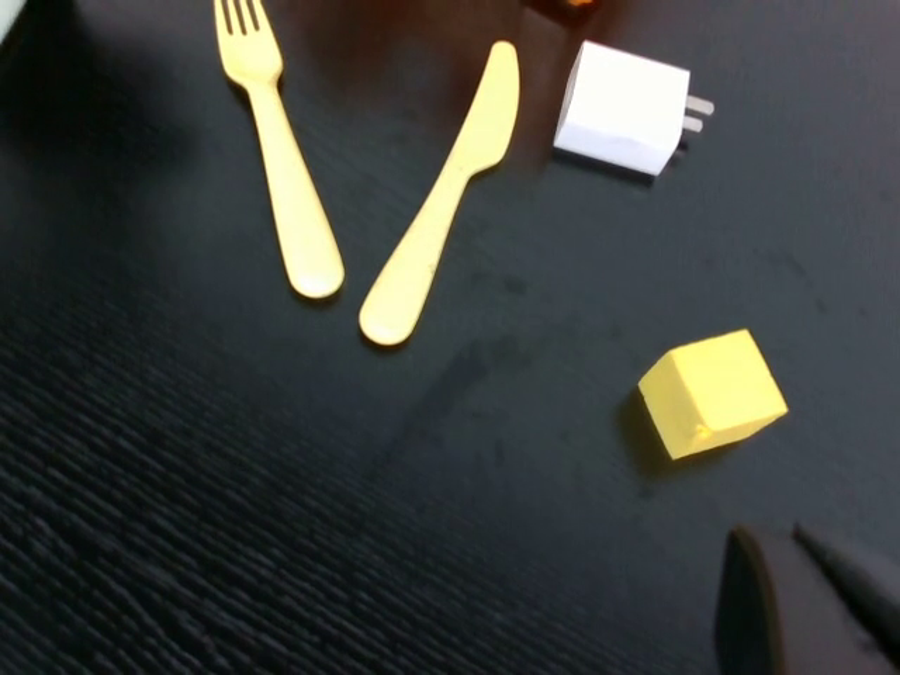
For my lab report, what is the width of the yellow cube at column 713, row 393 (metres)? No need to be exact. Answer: about 0.05 metres
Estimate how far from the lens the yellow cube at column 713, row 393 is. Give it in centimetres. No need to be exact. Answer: about 32 centimetres
